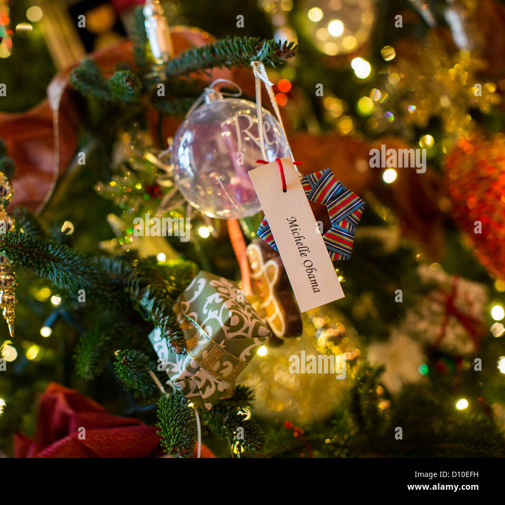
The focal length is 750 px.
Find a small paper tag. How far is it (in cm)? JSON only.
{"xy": [297, 235], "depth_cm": 45.1}
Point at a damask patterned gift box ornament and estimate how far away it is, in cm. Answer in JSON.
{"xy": [211, 340], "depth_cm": 45.5}
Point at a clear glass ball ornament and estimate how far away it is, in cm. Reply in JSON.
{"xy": [223, 155], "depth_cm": 48.9}
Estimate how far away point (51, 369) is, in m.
0.680
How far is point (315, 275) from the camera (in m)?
0.444
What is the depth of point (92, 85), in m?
0.536
